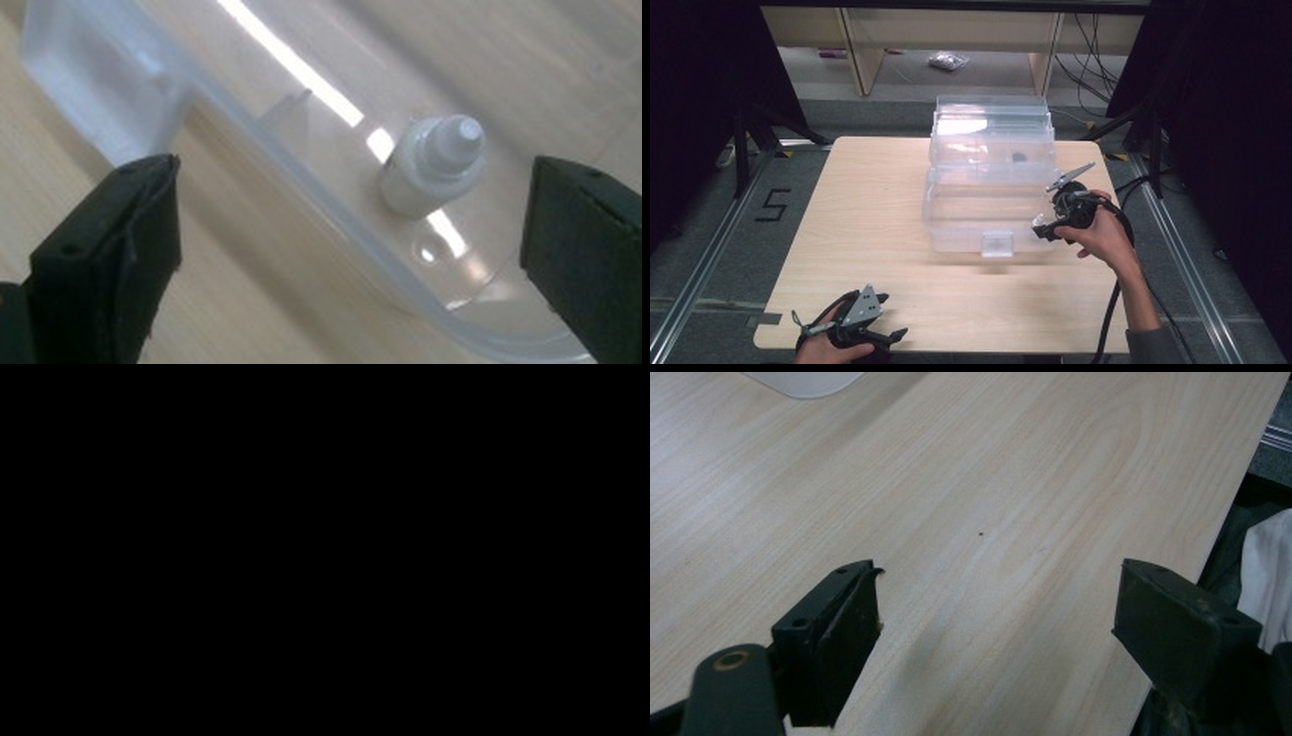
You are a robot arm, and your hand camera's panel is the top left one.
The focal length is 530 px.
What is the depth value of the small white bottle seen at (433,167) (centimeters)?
17.8 centimeters
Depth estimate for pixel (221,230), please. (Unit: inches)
9.1 inches
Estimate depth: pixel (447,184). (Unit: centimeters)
18.1 centimeters
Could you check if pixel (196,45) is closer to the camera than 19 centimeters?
no
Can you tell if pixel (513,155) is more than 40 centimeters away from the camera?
no
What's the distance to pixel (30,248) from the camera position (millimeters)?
227 millimeters
